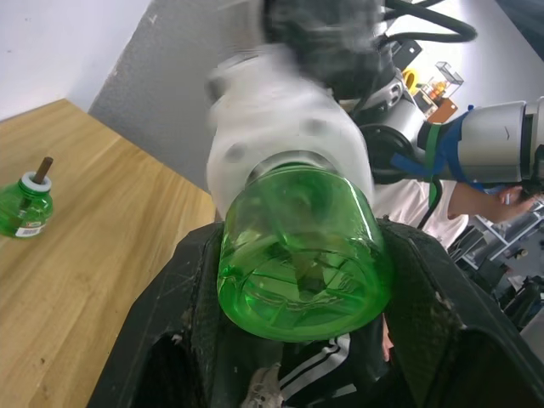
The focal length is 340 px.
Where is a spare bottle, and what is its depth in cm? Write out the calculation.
Position in the image: (23, 201)
Endpoints: (26, 172), (26, 238)
Size in pixels = 238 - 172 = 66 px
Actual size ≈ 5.8 cm
Distance = focal length × actual size / size in pixels = 340 × 5.8 / 66 = 29.9 cm
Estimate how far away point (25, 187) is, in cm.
27.6
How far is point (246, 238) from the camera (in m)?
0.080
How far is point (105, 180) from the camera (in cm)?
43.8
